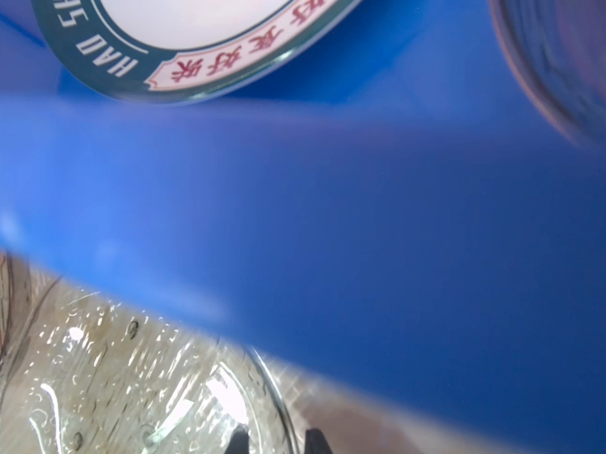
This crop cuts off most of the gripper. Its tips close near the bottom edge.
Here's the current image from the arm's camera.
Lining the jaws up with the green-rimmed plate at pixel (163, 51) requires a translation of 4.2 centimetres to the left and 10.3 centimetres up.
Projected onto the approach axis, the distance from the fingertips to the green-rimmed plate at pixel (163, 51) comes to 8.3 centimetres.
